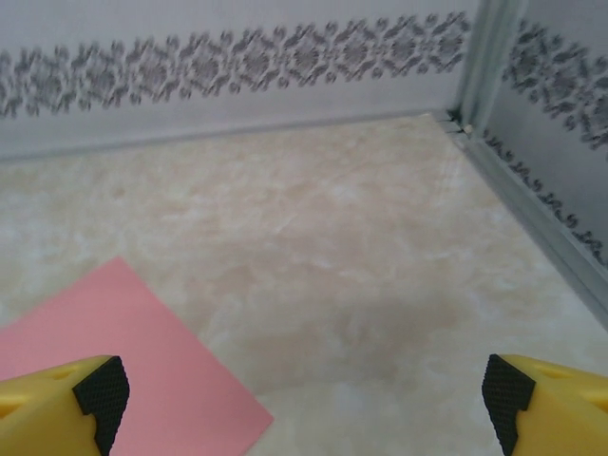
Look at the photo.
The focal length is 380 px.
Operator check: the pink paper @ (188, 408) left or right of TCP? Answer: left
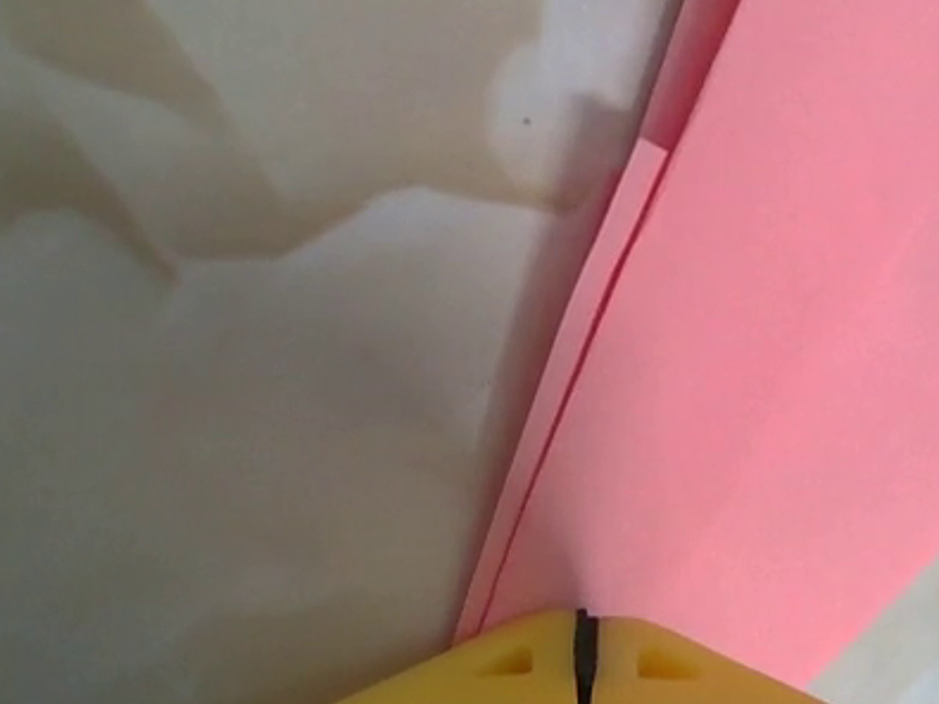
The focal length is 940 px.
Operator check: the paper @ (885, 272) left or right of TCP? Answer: right
